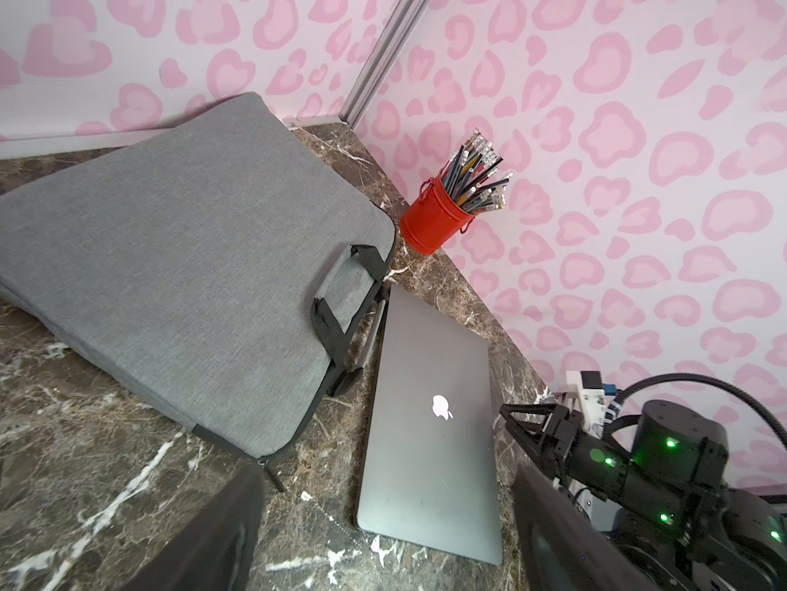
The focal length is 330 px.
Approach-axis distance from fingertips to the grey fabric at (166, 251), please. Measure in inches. About 9.6 in
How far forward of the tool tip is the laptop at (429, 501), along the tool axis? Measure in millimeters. About 178 mm
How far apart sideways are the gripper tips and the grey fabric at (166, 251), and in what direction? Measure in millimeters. Left 215 mm
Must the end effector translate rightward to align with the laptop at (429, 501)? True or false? True
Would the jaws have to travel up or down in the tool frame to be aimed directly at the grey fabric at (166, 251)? Down
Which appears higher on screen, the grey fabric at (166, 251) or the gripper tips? The grey fabric at (166, 251)
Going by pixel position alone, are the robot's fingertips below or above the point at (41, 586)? Above
